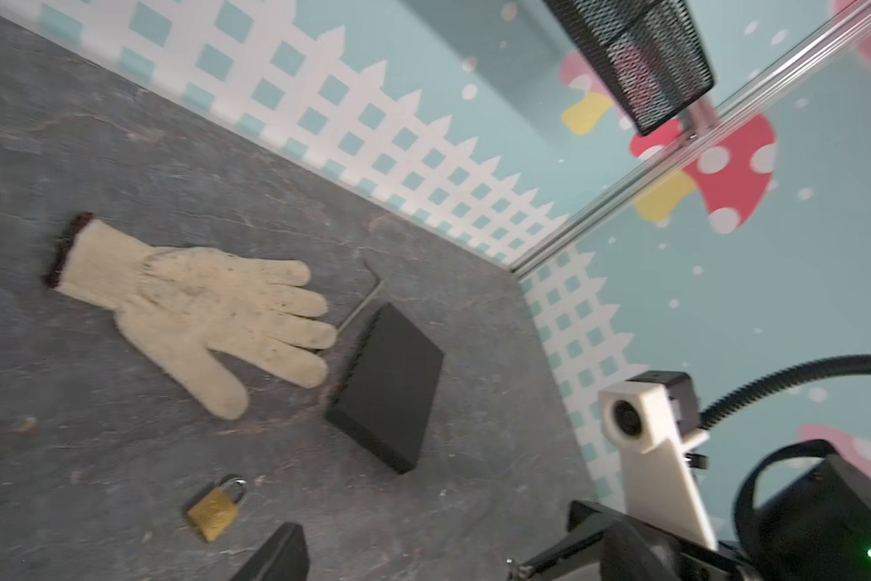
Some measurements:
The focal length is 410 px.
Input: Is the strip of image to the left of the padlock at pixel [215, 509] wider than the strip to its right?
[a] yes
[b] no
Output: [b] no
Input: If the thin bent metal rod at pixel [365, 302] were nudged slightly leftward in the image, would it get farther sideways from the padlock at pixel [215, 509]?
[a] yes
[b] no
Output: [b] no
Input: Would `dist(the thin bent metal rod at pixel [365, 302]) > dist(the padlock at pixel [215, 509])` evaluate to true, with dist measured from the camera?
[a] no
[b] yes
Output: [b] yes
